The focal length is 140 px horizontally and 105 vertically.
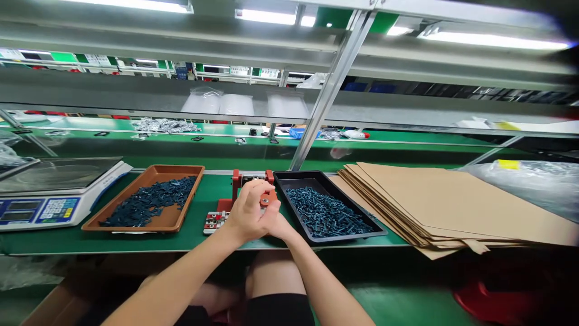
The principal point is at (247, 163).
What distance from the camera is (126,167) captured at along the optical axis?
0.640 m

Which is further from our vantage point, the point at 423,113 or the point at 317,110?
the point at 423,113

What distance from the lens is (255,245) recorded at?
420 millimetres

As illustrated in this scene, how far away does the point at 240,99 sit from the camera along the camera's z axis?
0.596 metres

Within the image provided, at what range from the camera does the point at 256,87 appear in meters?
0.649

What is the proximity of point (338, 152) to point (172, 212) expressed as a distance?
1.758m

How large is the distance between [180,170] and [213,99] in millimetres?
443

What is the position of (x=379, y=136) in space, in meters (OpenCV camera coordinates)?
(1.471, -0.394, 1.572)

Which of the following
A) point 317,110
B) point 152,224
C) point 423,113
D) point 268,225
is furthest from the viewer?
point 423,113

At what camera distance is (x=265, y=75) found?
3472 millimetres

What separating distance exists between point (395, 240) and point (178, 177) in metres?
0.877

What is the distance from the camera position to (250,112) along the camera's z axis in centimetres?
55.9

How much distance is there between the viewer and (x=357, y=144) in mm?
1483

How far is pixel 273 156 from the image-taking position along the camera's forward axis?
1488 millimetres

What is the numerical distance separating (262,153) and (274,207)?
120.4 cm

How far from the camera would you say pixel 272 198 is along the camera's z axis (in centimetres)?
41.4

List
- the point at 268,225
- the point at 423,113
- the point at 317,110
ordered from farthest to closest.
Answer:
1. the point at 423,113
2. the point at 317,110
3. the point at 268,225

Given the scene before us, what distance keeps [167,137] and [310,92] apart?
3.700 feet

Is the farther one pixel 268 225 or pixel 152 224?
pixel 152 224

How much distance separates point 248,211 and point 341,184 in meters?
0.695

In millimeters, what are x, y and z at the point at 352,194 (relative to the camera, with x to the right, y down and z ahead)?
(496, 194, 666)

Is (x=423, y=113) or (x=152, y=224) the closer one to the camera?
(x=152, y=224)

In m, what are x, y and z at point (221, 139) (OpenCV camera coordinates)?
(-0.228, -0.277, 1.240)
